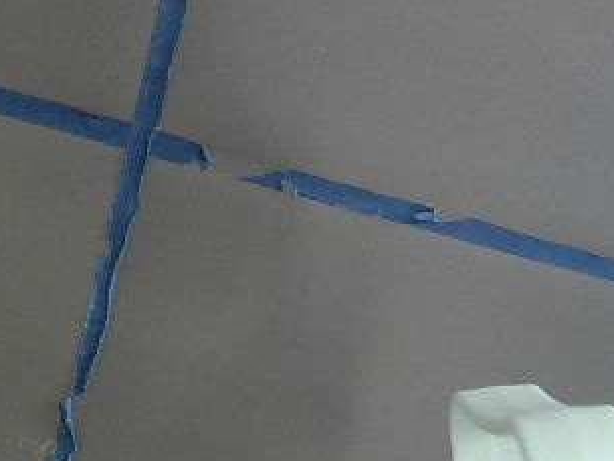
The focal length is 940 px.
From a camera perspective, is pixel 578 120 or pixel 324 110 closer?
pixel 324 110

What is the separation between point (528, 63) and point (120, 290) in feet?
0.63

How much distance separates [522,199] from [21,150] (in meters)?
0.20

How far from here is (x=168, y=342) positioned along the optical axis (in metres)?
0.37

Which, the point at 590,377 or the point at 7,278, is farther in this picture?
the point at 590,377

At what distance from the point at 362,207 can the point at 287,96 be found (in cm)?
5.4

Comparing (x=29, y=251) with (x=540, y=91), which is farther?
(x=540, y=91)

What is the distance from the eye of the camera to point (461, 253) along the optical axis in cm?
40.1

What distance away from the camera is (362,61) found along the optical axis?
1.262 ft

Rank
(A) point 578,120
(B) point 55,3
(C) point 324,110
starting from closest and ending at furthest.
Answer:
(B) point 55,3, (C) point 324,110, (A) point 578,120

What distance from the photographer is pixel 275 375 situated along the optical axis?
385mm

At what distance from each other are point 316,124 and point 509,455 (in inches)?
8.00

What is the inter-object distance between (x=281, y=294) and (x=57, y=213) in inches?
3.67

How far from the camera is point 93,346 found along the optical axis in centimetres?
36.7

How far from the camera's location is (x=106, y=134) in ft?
1.19

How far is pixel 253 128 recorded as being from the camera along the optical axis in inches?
14.81

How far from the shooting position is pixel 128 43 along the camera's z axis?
36.3 centimetres

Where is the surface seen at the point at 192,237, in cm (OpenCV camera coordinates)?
(-4.5, 0.3, 37.3)

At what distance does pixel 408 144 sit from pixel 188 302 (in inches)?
4.36

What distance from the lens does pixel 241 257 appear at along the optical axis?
378 millimetres

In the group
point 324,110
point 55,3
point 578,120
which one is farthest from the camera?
point 578,120

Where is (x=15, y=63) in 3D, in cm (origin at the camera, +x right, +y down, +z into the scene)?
(-10.7, -6.1, 35.4)

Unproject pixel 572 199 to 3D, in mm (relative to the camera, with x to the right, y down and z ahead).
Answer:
(115, -13, 411)
